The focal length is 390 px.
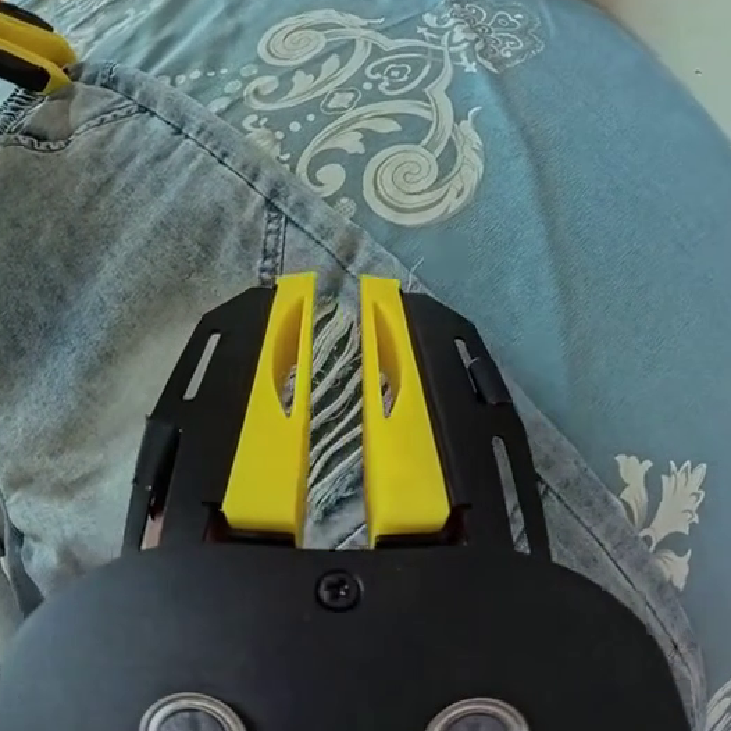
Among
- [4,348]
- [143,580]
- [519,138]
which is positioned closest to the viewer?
[143,580]

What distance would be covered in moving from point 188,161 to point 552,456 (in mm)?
325

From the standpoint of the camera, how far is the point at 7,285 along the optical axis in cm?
20.9

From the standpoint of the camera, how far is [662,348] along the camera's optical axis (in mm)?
250

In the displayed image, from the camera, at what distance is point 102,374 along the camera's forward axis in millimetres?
220

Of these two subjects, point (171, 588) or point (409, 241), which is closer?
point (171, 588)

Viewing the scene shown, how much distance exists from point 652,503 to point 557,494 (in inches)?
3.74

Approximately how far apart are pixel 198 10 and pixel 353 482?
0.477 m

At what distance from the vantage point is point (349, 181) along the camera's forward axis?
0.259 m

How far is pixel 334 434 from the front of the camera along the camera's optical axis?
230 mm

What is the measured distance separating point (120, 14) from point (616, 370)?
626 millimetres

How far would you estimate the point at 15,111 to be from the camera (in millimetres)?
222

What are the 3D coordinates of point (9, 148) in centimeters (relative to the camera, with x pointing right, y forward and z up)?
(-31.5, 21.3, 17.4)

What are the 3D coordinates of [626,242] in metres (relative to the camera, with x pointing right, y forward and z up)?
(0.207, 0.257, 0.087)

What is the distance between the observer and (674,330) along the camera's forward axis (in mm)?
252

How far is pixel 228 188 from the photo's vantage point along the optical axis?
240 mm

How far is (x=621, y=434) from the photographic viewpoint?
24.4 centimetres

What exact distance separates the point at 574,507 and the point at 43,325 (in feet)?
1.247

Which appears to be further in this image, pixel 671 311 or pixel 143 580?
pixel 671 311

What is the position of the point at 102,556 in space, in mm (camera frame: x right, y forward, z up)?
(-155, 193, -124)

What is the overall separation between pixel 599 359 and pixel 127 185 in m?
0.370

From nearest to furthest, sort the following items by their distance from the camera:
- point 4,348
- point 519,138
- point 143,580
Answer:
point 143,580
point 4,348
point 519,138

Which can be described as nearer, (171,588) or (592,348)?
(171,588)
